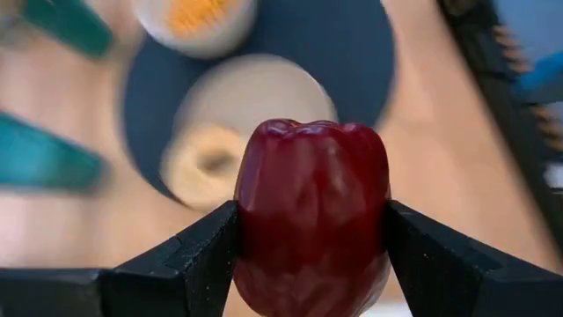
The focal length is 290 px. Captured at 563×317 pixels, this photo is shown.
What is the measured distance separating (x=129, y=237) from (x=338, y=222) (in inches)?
13.17

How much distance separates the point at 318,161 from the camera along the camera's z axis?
0.088 metres

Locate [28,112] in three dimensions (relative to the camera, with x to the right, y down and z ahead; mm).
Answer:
(-388, -74, 427)

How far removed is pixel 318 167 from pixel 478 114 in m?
0.294

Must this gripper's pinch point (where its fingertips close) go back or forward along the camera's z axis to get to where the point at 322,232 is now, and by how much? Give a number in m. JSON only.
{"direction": "back", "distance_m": 0.022}

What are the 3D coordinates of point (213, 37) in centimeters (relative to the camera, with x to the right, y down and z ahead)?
(-8.3, -14.6, 33.4)

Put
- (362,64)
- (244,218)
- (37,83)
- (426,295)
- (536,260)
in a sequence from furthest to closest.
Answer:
(37,83) → (362,64) → (536,260) → (244,218) → (426,295)

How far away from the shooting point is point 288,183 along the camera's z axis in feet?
0.295

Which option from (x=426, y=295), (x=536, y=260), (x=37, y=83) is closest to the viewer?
(x=426, y=295)

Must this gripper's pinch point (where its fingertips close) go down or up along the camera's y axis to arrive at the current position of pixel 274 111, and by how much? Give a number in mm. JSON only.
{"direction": "up", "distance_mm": 79}

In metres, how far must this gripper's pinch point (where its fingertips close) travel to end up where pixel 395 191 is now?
0.216

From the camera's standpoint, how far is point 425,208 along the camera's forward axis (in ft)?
0.945

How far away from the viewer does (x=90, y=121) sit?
39.9 centimetres

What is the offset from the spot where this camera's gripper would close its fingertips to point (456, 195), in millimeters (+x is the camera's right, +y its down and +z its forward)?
(165, 15, 176)

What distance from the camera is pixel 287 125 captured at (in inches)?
3.98

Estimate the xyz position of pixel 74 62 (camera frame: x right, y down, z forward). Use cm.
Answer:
(-32.4, -15.2, 43.4)

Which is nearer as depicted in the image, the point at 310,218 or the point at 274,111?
the point at 310,218

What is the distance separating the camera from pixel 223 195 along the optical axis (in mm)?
296

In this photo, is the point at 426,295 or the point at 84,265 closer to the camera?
the point at 426,295

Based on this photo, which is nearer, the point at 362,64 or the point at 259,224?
the point at 259,224

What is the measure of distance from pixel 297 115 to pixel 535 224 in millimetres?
258

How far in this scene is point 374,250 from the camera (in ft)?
0.310

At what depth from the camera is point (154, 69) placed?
393 mm

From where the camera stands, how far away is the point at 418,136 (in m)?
0.306

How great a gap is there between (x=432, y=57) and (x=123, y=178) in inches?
15.93

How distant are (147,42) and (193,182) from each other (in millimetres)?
244

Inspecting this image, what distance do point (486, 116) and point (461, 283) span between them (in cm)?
30.1
